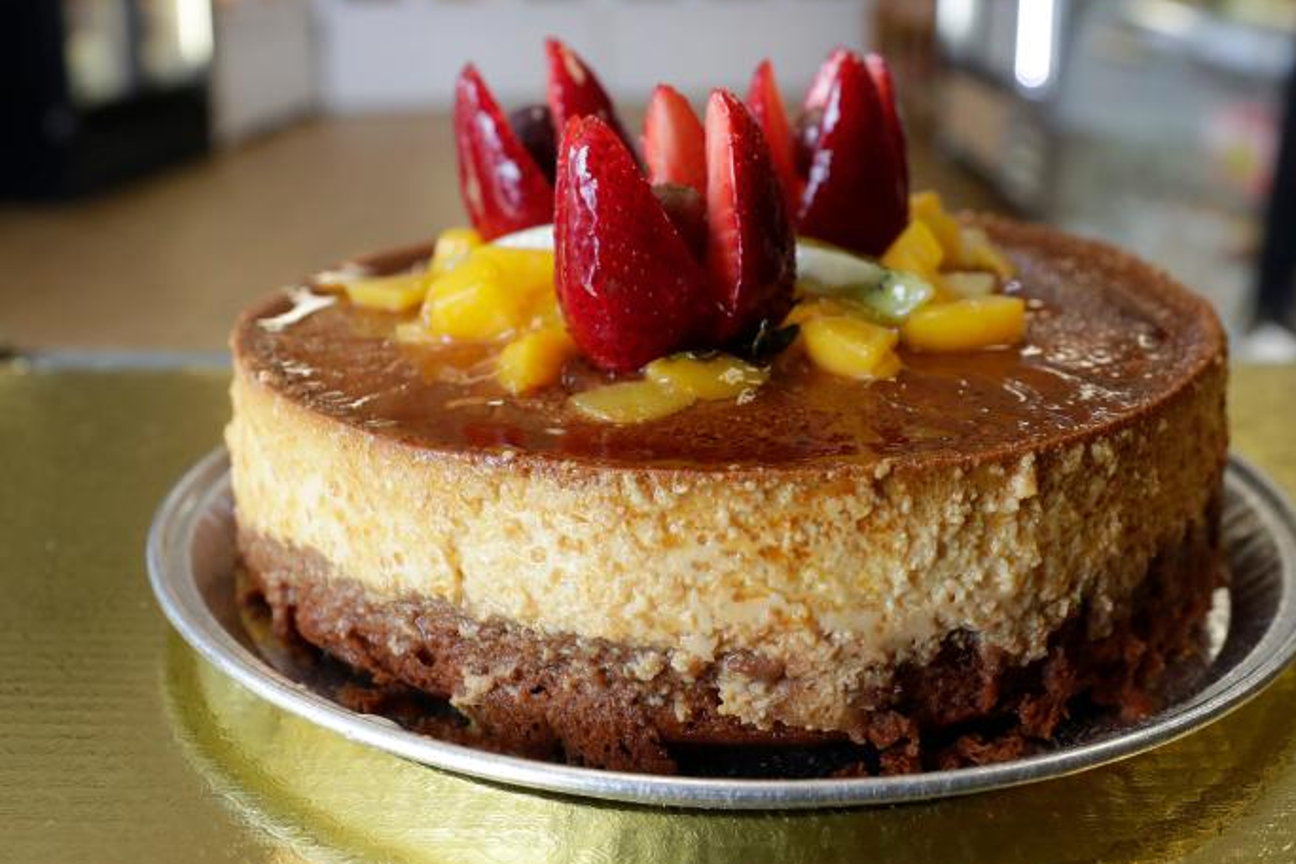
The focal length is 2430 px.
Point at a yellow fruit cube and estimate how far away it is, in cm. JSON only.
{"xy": [965, 324], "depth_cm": 53.0}
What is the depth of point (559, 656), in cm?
46.2
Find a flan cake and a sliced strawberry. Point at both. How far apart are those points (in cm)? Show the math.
Flan cake: at (736, 468), depth: about 45.0 cm
Sliced strawberry: at (620, 256), depth: about 47.6 cm
Offset across the image: about 4.7 cm
Depth offset = 47.6 - 45.0 = 2.6 cm
Straight-line distance = sqrt(offset across the image^2 + depth offset^2) = sqrt(4.7^2 + 2.6^2) = 5.4 cm
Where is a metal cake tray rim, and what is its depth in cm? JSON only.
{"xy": [1245, 656], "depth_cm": 48.7}
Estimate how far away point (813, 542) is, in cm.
45.2
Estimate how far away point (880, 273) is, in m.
0.54
